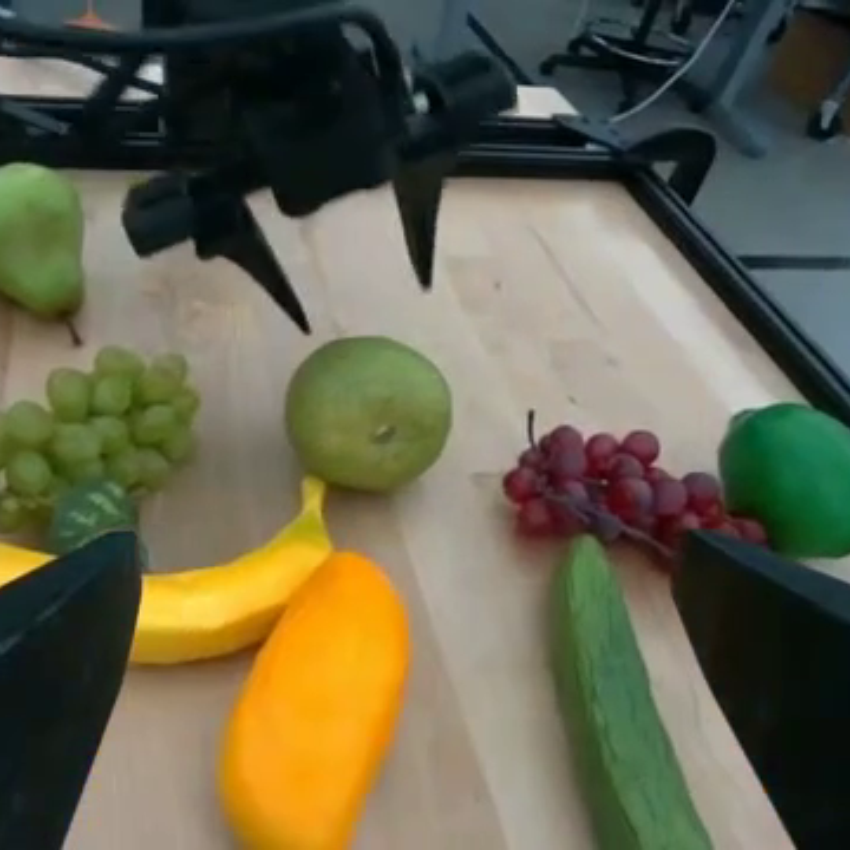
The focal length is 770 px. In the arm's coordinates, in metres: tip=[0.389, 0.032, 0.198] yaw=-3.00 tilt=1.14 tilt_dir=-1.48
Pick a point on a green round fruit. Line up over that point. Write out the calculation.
Green round fruit: pixel (367, 390)
Where the gripper would land: below the picture
Gap right in the picture ≈ 0.022 m
Gap up in the picture ≈ 0.192 m
Picture right, in the arm's axes = (cos(yaw), sin(yaw)) = (cos(-3.00), sin(-3.00)) = (-0.990, -0.141)
Picture up, in the arm's axes = (-sin(yaw), cos(yaw)) = (0.141, -0.990)
Move = gap right × picture right + gap up × picture up = 0.022 × (-0.990, -0.141) + 0.192 × (0.141, -0.990) = (0.005, -0.193) m
New position = tip + move = (0.389, 0.032) + (0.005, -0.193) = (0.394, -0.161) m
Length of the move = √(0.005² + (-0.193)²) = 0.193 m
Lined up to begin with (within 0.02 m)? 0.193 ≥ 0.02, so no
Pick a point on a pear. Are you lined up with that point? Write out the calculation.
Pear: pixel (15, 211)
Where the gripper would land: below the picture
Gap right in the picture ≈ -0.166 m
Gap up in the picture ≈ 0.305 m
Picture right, in the arm's axes = (cos(yaw), sin(yaw)) = (cos(-3.00), sin(-3.00)) = (-0.990, -0.141)
Picture up, in the arm's axes = (-sin(yaw), cos(yaw)) = (0.141, -0.990)
Move = gap right × picture right + gap up × picture up = -0.166 × (-0.990, -0.141) + 0.305 × (0.141, -0.990) = (0.207, -0.279) m
New position = tip + move = (0.389, 0.032) + (0.207, -0.279) = (0.596, -0.247) m
Length of the move = √(0.207² + (-0.279)²) = 0.347 m
Lined up (within 0.02 m)? 0.347 ≥ 0.02, so no
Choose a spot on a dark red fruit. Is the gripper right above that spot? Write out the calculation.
Dark red fruit: pixel (641, 445)
Where the gripper would land: below the picture
Gap right in the picture ≈ 0.162 m
Gap up in the picture ≈ 0.194 m
Picture right, in the arm's axes = (cos(yaw), sin(yaw)) = (cos(-3.00), sin(-3.00)) = (-0.990, -0.141)
Picture up, in the arm's axes = (-sin(yaw), cos(yaw)) = (0.141, -0.990)
Move = gap right × picture right + gap up × picture up = 0.162 × (-0.990, -0.141) + 0.194 × (0.141, -0.990) = (-0.133, -0.215) m
New position = tip + move = (0.389, 0.032) + (-0.133, -0.215) = (0.256, -0.183) m
Length of the move = √((-0.133)² + (-0.215)²) = 0.253 m
Lined up (within 0.02 m)? 0.253 ≥ 0.02, so no
